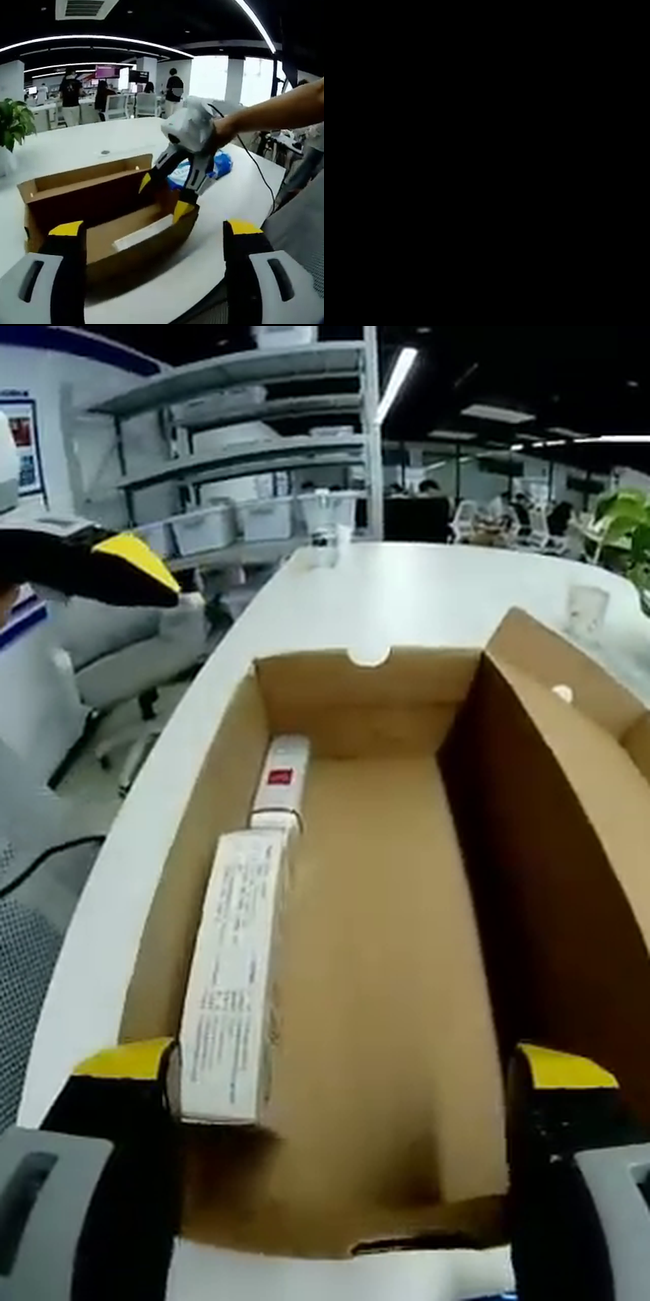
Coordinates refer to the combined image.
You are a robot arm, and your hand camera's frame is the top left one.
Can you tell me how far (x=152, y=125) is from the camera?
107.2 centimetres

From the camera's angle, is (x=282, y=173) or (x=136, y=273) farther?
(x=282, y=173)

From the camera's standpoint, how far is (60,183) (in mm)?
345

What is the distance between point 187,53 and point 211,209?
20.314 ft

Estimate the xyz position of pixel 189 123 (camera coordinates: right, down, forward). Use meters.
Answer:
(0.039, -0.055, 0.207)

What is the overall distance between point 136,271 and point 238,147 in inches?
32.88

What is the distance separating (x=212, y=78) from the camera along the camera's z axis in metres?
4.690

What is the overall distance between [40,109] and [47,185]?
115.11 inches

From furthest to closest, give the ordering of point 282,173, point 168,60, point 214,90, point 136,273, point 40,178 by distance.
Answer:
point 168,60 > point 214,90 > point 282,173 > point 40,178 > point 136,273

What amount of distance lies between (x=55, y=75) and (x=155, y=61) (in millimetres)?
4710

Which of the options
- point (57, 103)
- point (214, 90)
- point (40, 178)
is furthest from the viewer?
point (214, 90)

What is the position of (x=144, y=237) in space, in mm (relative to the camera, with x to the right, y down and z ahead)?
(-27, 117, 210)

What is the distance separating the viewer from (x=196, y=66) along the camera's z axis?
5.013m

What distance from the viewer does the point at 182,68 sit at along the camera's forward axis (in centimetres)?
550.9

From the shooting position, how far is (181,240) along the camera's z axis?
26.8 cm

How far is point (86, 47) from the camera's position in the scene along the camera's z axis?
11.574 feet

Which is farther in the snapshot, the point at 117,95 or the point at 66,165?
the point at 117,95

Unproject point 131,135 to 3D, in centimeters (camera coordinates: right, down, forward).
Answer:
(-17.7, -15.3, 84.2)

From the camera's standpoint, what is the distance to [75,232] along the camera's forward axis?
83 mm

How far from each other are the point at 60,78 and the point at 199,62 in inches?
234.80

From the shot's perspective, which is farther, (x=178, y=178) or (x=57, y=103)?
(x=57, y=103)

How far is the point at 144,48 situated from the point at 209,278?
21.531 feet

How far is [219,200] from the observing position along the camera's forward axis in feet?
1.298
